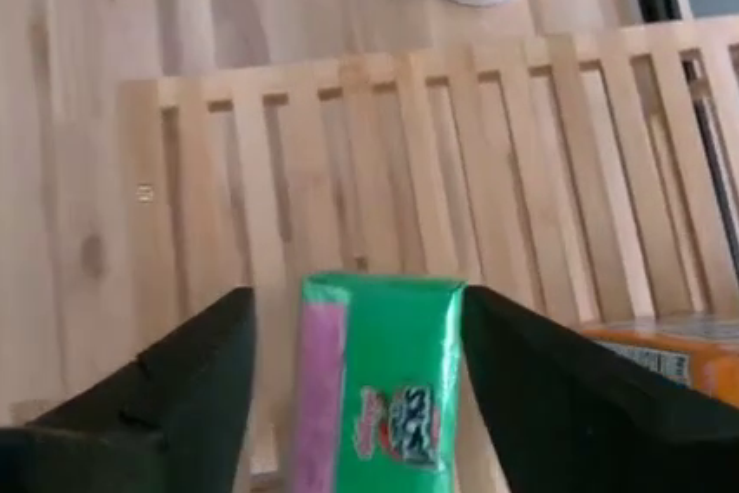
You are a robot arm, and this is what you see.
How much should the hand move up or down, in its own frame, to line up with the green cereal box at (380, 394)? 3.4 cm down
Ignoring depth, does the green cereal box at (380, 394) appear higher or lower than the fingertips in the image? Lower
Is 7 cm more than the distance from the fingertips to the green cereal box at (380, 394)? Yes
